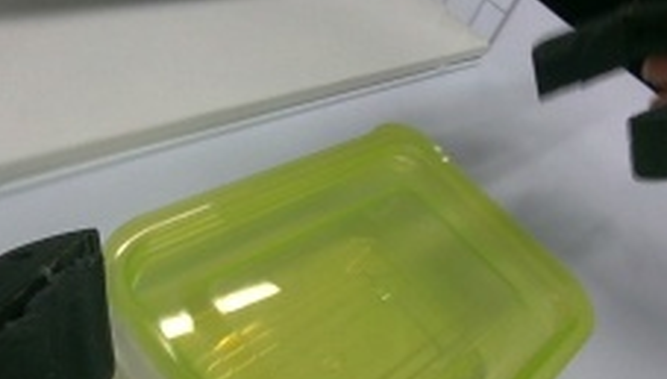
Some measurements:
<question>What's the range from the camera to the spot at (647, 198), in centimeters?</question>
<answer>41.0 centimeters</answer>
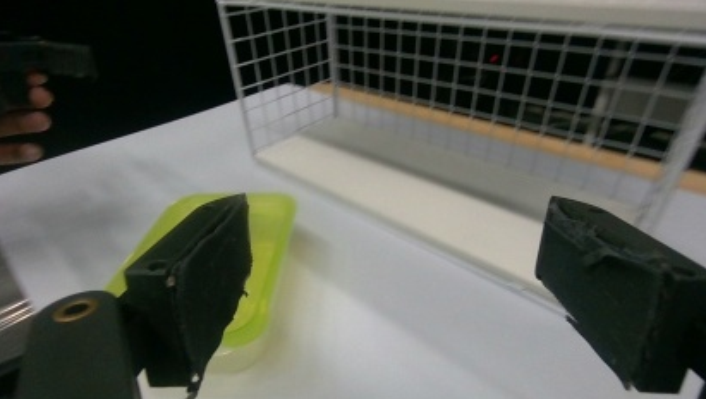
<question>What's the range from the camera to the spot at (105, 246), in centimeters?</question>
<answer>35.7 centimeters</answer>
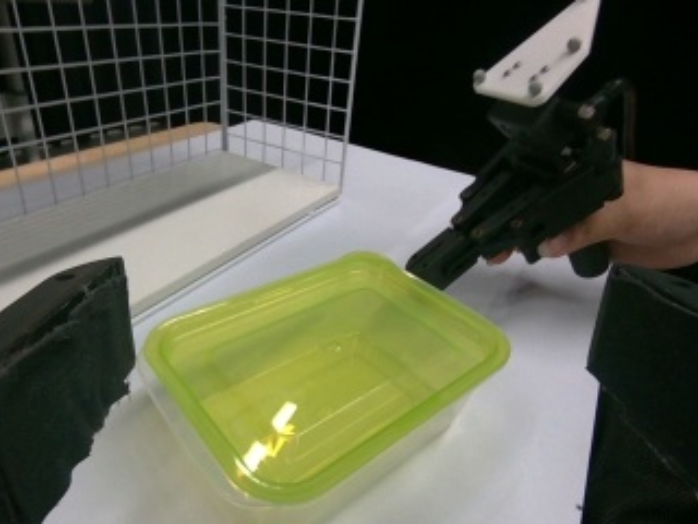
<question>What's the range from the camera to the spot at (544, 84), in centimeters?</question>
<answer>25.1 centimeters</answer>
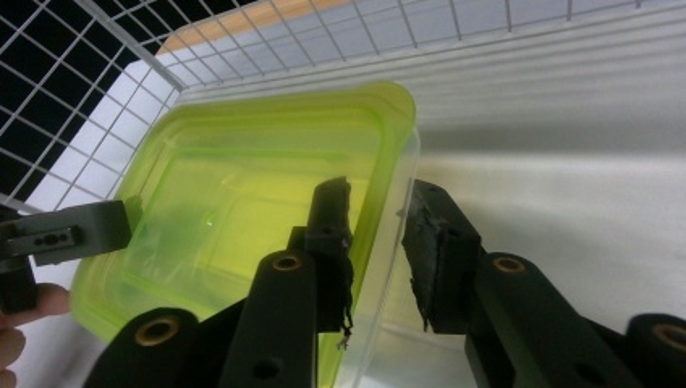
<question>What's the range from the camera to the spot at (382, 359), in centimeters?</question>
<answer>14.2 centimeters</answer>
